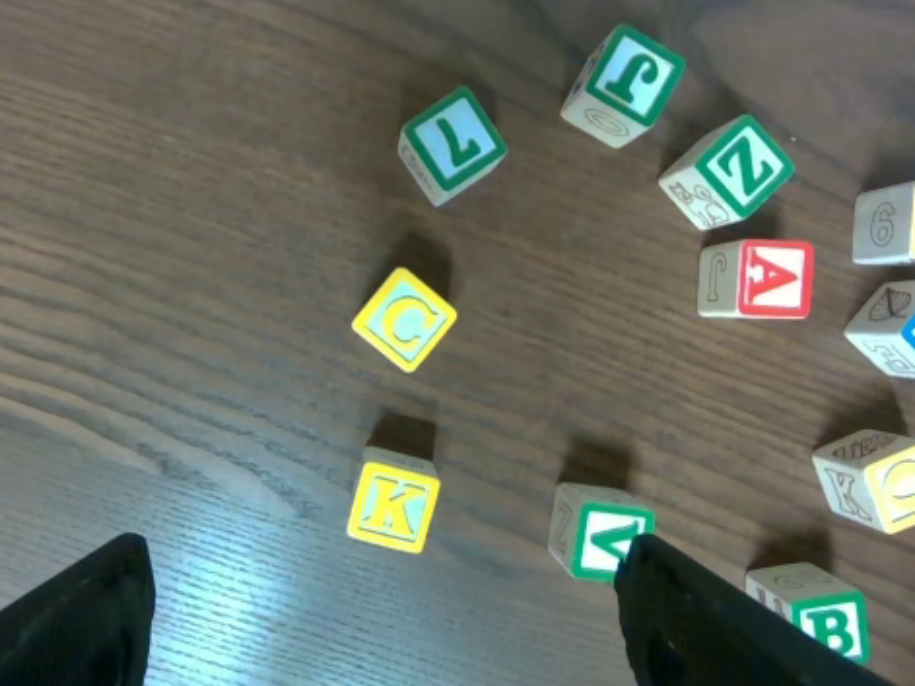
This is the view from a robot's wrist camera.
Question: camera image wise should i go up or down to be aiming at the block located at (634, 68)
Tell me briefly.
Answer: Up.

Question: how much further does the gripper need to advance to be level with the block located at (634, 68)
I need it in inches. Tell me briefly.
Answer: 7.5 in or so.

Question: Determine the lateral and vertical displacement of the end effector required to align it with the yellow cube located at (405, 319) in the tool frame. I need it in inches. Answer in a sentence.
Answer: The gripper should go 0.4 in to the right and 0.9 in down.

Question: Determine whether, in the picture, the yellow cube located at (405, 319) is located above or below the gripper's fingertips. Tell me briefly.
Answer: In the picture, the yellow cube located at (405, 319) is above the gripper's fingertips.

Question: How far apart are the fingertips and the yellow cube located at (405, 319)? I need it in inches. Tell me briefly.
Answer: Looks like 5.9 in.

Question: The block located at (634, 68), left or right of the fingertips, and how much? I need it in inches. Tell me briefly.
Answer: Just about 3.8 in to the right.

